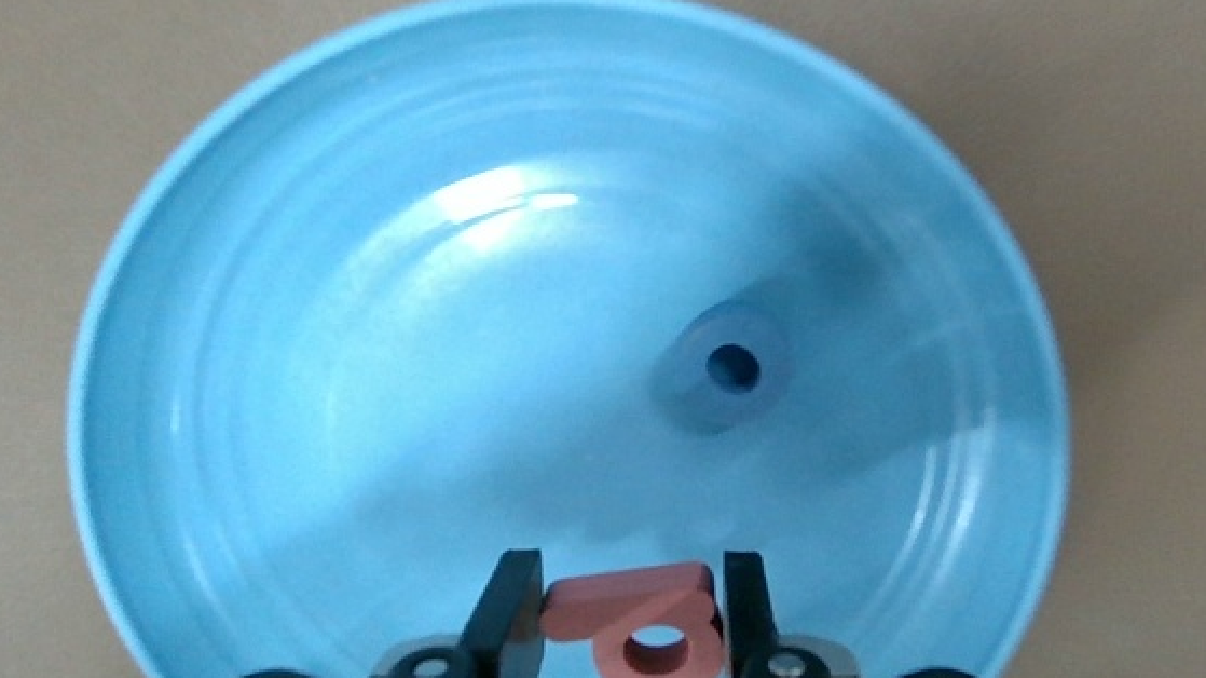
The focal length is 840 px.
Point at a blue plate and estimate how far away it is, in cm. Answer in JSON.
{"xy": [309, 294], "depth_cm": 17.1}
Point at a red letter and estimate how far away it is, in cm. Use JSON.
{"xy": [631, 635], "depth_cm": 14.3}
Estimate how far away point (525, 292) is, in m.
0.17
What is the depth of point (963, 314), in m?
0.17
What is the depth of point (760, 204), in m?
0.17
